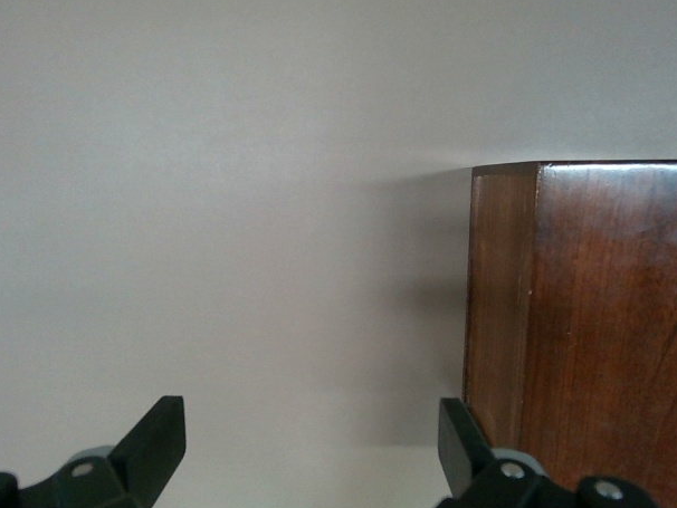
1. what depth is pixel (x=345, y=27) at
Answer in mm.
548 millimeters
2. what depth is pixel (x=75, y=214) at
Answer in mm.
603 millimeters
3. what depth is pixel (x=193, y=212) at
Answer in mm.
596 millimeters
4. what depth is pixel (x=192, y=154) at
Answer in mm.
583 millimeters
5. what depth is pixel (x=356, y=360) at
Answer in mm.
624 millimeters
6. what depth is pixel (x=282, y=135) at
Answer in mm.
575 millimeters
